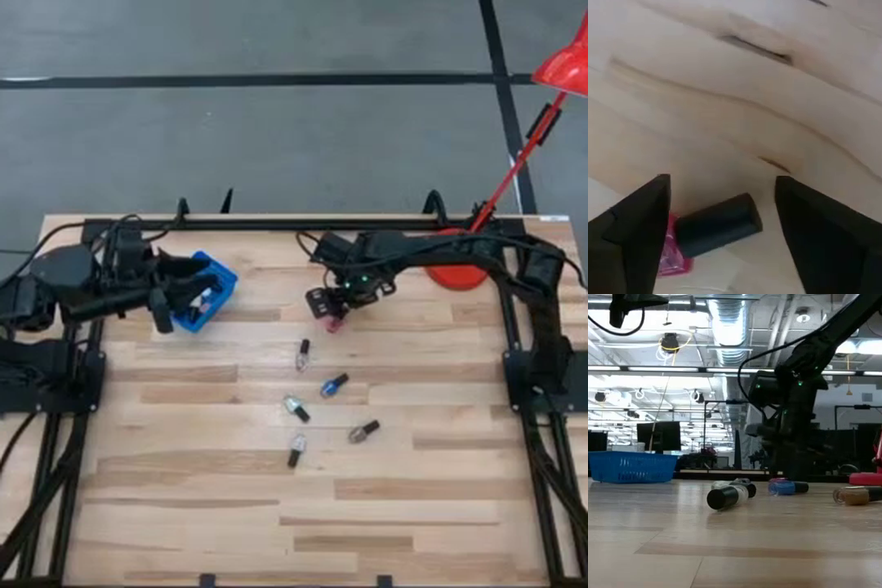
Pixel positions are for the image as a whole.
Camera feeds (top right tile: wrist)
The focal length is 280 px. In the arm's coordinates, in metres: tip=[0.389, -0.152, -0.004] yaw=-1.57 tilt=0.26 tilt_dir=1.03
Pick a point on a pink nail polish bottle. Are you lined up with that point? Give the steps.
Pink nail polish bottle: pixel (671, 252)
Spot straight below the gripper: (727, 180)
Offset right in the image ≈ -0.020 m
Offset up in the image ≈ -0.027 m
Image right, in the arm's axes = (cos(yaw), sin(yaw)) = (cos(-1.57), sin(-1.57)) = (0.001, -1.000)
Image up, in the arm's axes = (-sin(yaw), cos(yaw)) = (1.000, 0.001)
Move = offset right × image right + offset up × image up = -0.020 × (0.001, -1.000) + (-0.027) × (1.000, 0.001) = (-0.027, 0.020) m
Goal = tip + move = (0.389, -0.152) + (-0.027, 0.020) = (0.362, -0.132) m
Length of the move = √((-0.027)² + 0.020²) = 0.034 m
Lined up (within 0.02 m)? 0.034 ≥ 0.02, so no
